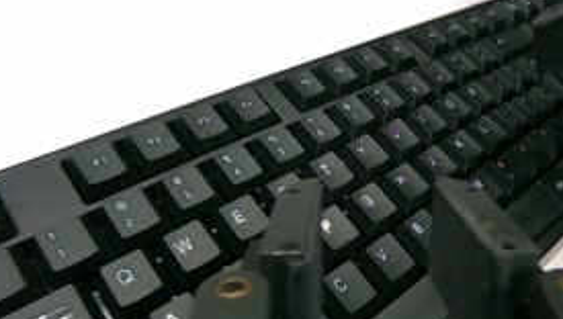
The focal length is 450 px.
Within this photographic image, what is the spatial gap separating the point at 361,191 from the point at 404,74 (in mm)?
77

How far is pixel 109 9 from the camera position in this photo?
0.238m

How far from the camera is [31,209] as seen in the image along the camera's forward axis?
14.3 centimetres

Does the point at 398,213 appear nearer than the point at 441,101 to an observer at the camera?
Yes

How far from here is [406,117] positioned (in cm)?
19.0

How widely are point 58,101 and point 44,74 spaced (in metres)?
0.017

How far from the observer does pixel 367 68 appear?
203mm

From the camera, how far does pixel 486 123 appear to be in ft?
0.641

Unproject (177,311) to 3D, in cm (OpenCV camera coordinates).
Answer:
(-2.9, 4.3, 12.7)

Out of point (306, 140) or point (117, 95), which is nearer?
point (306, 140)

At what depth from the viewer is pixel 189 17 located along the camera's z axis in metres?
0.243

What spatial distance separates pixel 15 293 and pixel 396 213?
0.117 meters

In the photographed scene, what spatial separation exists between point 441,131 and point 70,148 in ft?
0.468

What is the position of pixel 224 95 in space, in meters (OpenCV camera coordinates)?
(-0.022, -0.025, 0.184)

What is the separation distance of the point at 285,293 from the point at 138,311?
2.78 inches

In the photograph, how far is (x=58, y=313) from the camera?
12.3cm

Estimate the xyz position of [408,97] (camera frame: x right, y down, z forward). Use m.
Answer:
(0.058, -0.028, 0.199)

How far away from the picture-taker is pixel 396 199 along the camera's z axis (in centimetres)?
16.5

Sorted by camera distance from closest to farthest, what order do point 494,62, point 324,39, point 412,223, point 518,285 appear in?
point 518,285 < point 412,223 < point 494,62 < point 324,39

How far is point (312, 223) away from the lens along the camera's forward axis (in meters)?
0.081

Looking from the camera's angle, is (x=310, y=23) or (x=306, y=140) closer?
(x=306, y=140)

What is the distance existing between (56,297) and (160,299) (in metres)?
0.026

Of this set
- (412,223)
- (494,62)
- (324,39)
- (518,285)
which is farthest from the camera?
(324,39)
